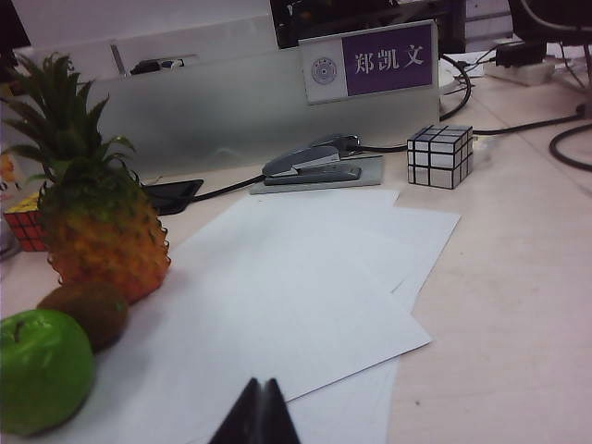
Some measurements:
For this image, determine the depth of point column 177, row 38. Reply in plain English. Answer: It's 746 mm away.
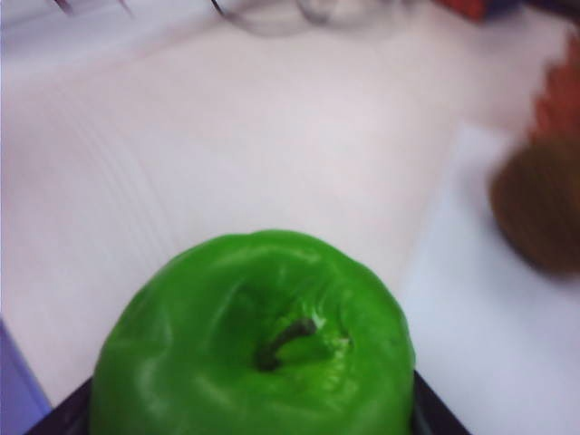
For this image, determine the depth of point column 446, row 156. Reply in plain English. Answer: It's 243 mm away.
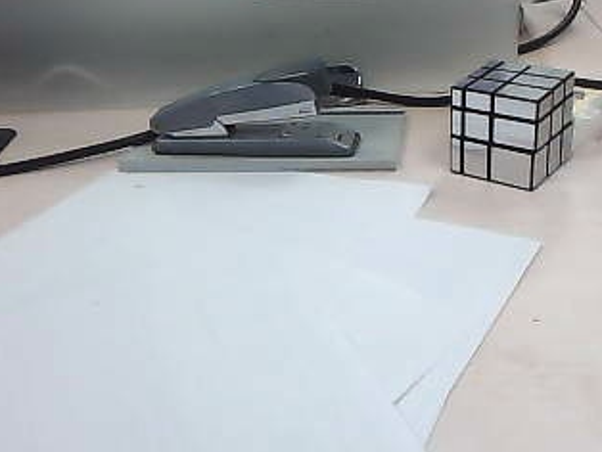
For this image, determine the depth of point column 324, row 43. Reply in plain English. Answer: It's 648 mm away.
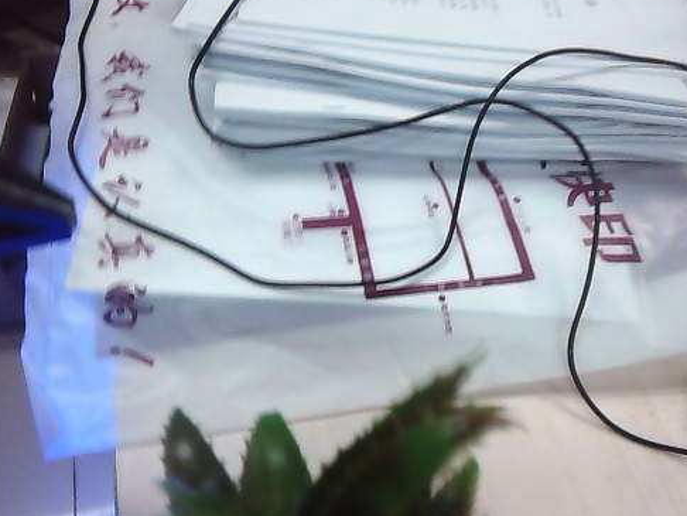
For this image, determine the depth of point column 509, row 6. Reply in plain English. Answer: It's 407 mm away.
